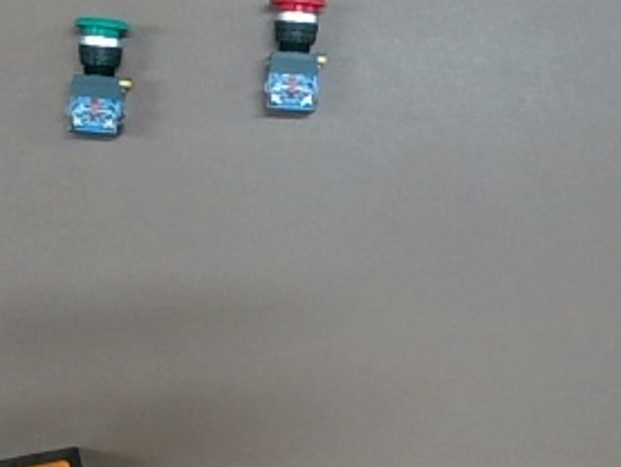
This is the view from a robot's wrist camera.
* **sensor-to-pixel (128, 346) distance:** 24.6in.
* **camera-to-pixel (149, 450) distance:** 24.9in.
* **point-to-point distance pixel (326, 93)–pixel (128, 346):** 9.1in.
* **measured depth of pixel (180, 436):** 24.9in.
* **pixel (180, 14) distance from viewpoint:** 23.8in.
